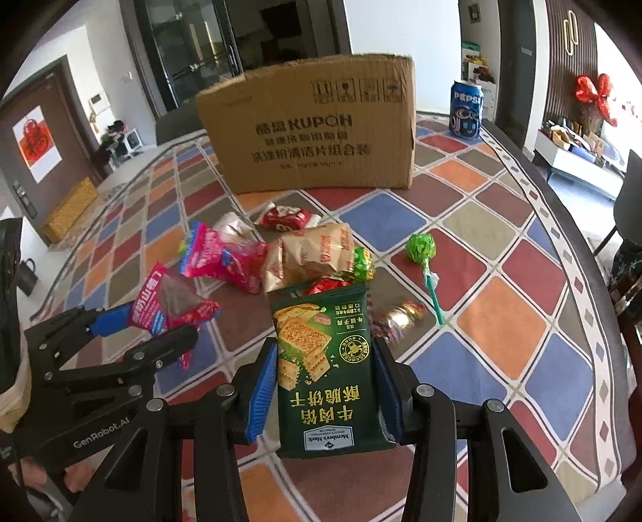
What depth would a depth sensor at the camera report for the spot at (439, 196)?
A) 5.1 inches B) 9.8 inches
Answer: B
What distance is the spot at (333, 391) from the camera at?
A) 1.8 inches B) 3.8 inches
Answer: B
Say how far the spot at (471, 134) is from the spot at (269, 264).
A) 16.8 inches B) 8.6 inches
Answer: A
Give me the direct distance from the spot at (380, 299) to the spot at (333, 391).
A) 3.9 inches B) 6.2 inches
Answer: A
